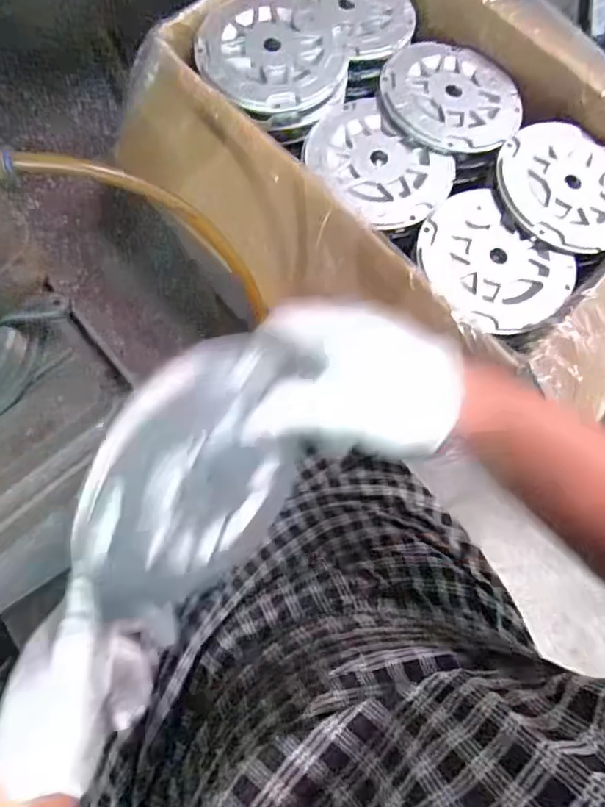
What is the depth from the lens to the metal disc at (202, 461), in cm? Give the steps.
Edges: (260, 330), (114, 622)
True size parallel to the image plane ≈ 16.4 cm
Apparent size = √((260 − 114)² + (622 − 330)²) = 326 px
Focal length ≈ 570 px
Depth = focal length × true size ÷ apparent size = 570 × 16.4 ÷ 326 = 28.7 cm
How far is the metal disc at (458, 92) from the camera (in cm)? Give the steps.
Edges: (379, 98), (520, 98)
True size parallel to the image plane ≈ 13.5 cm
Apparent size = 520 − 379 = 141 px
Depth = focal length × true size ÷ apparent size = 570 × 13.5 ÷ 141 = 54.6 cm
